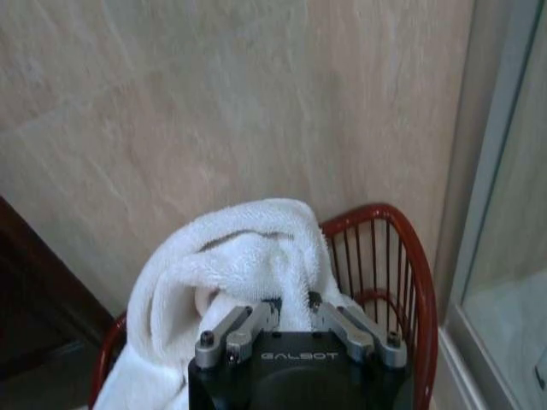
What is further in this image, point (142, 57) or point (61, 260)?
point (61, 260)

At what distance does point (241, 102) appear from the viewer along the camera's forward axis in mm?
271

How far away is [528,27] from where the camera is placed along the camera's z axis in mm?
233

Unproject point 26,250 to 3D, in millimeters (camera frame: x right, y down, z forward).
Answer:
(-274, 34, 305)

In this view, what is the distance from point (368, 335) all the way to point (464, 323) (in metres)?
0.428

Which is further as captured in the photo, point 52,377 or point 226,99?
point 52,377

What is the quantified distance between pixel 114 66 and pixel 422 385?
1.154 feet

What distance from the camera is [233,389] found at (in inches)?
4.24

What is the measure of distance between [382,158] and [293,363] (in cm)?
25.7

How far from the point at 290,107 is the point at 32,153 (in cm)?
25.4

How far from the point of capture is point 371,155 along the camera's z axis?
1.061 ft

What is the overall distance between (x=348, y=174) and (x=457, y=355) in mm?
348

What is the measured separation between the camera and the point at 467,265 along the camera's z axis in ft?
1.308

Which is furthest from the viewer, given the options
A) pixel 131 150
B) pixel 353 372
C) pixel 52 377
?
pixel 52 377

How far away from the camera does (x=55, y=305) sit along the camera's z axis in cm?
34.7

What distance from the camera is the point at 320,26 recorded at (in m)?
0.245

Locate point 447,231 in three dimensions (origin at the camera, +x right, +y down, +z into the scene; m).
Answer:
(0.239, 0.022, 0.381)

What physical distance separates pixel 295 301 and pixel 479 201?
299 millimetres

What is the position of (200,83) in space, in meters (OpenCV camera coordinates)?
(-0.069, -0.088, 0.256)

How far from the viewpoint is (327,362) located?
123 mm

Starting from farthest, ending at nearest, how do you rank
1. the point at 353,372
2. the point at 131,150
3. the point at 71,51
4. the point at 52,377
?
1. the point at 52,377
2. the point at 131,150
3. the point at 71,51
4. the point at 353,372

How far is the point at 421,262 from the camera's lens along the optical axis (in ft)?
0.993

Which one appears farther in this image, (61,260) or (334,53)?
(61,260)
